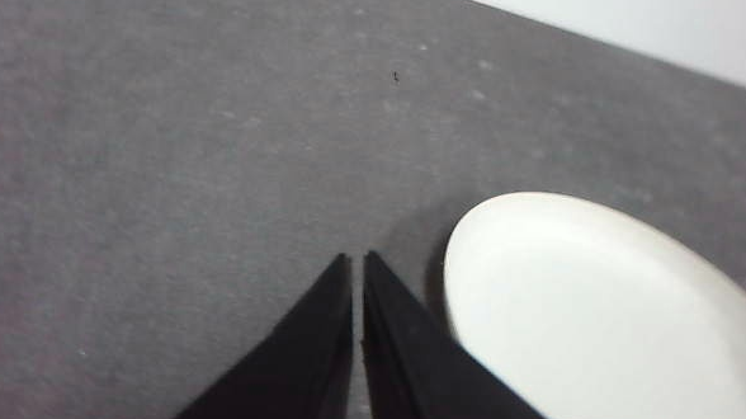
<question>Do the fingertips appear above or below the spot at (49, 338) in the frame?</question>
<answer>Above</answer>
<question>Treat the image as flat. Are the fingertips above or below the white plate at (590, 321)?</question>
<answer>Above</answer>
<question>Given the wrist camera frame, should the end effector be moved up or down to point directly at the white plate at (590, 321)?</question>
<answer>Down</answer>
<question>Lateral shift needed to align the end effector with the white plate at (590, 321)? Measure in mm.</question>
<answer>Right by 122 millimeters</answer>
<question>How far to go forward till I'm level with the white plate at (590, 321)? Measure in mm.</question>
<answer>147 millimeters</answer>
